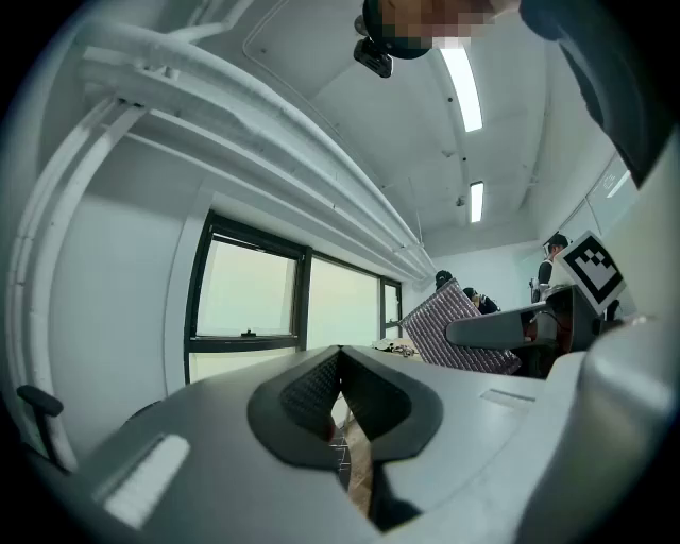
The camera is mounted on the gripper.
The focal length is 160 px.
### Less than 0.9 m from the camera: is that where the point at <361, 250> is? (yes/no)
No.

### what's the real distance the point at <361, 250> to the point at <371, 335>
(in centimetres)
About 137.2 cm apart.

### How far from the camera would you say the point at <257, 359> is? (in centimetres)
110.1 cm.

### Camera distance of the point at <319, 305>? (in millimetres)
Approximately 1658 mm.

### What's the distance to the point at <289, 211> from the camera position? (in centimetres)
Somewhere near 113.1 cm.

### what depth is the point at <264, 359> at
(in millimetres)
I'd say 1140 mm.

